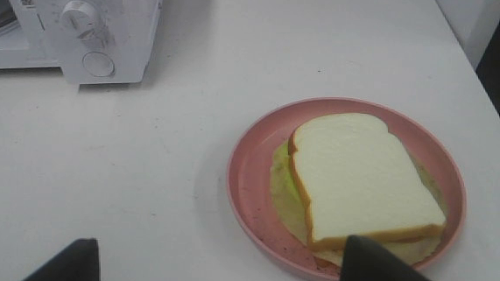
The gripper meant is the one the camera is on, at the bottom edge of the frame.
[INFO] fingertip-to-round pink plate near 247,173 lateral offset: right 1.4 inches
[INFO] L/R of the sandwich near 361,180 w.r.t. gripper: right
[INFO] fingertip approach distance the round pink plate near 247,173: 12.0 inches
